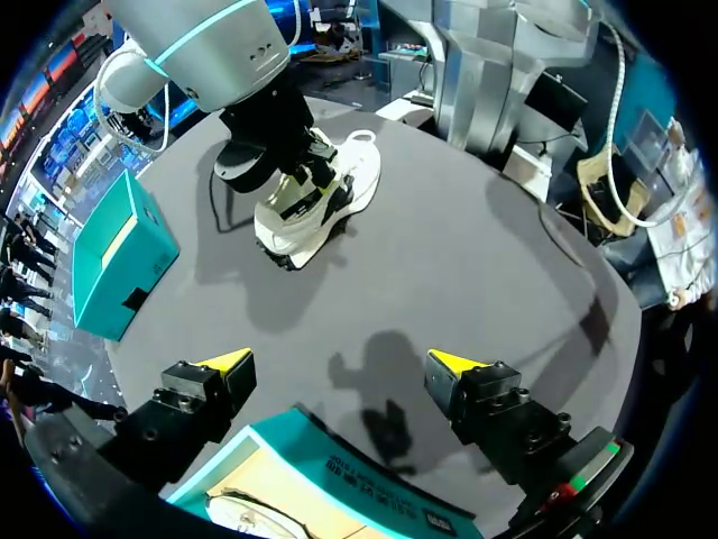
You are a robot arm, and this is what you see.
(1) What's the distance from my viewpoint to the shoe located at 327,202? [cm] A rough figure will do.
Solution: It's about 35 cm away.
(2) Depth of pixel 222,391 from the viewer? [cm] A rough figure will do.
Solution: Maybe 7 cm.
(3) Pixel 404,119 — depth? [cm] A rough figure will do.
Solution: About 89 cm from the camera.
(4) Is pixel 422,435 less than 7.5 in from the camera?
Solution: no
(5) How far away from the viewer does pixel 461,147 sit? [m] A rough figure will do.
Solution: Pixel 461,147 sits about 0.74 m away.
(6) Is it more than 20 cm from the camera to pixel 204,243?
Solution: yes
